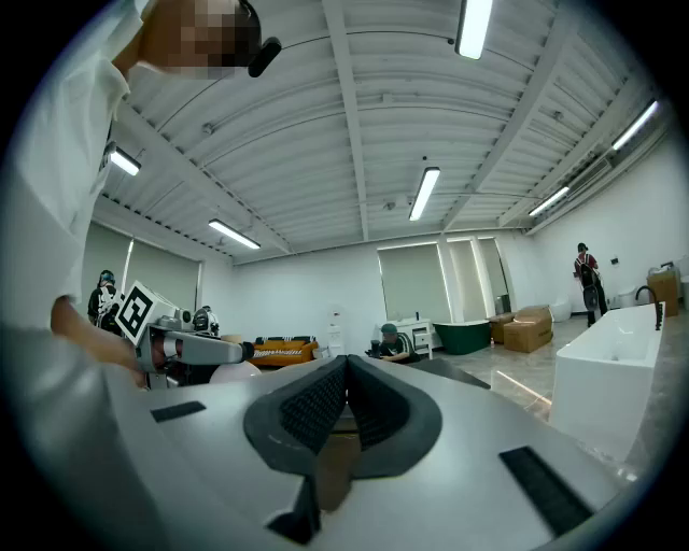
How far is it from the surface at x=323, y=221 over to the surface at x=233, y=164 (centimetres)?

186 cm

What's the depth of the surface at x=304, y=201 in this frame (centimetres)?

246 cm

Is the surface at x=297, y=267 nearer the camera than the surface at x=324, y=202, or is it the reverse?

the surface at x=324, y=202

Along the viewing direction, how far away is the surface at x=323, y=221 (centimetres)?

310 cm

